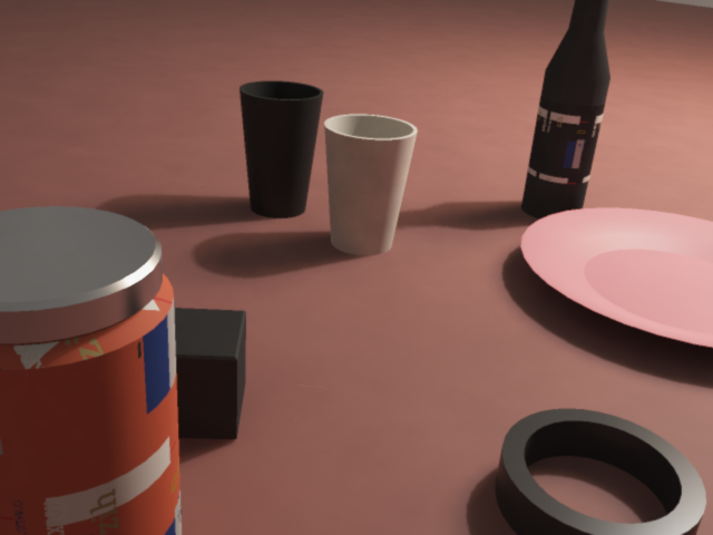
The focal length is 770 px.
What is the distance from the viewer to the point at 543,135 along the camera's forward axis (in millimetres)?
727

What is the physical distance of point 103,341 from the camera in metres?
0.242

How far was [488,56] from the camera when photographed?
1.584 meters

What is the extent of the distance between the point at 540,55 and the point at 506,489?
1428 mm

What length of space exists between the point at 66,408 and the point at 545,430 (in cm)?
26.0

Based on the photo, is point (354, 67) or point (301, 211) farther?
point (354, 67)

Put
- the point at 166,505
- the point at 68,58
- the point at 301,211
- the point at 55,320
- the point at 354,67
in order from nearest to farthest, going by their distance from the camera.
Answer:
the point at 55,320, the point at 166,505, the point at 301,211, the point at 68,58, the point at 354,67

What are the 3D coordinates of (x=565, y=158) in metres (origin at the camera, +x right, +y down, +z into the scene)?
(0.197, -0.102, 0.722)

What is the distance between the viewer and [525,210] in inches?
30.17

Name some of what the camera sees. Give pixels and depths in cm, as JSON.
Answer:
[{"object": "cup", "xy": [367, 180], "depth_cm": 60.8}]

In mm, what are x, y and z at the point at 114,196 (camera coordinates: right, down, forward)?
(-229, -67, 725)

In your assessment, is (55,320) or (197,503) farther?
(197,503)

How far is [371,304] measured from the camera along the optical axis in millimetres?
567

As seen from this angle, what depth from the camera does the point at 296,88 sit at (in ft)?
2.335

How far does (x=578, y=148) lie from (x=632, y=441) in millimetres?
376

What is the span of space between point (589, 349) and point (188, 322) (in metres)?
0.279

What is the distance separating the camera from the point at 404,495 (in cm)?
38.7

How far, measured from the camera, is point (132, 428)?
26.1 cm
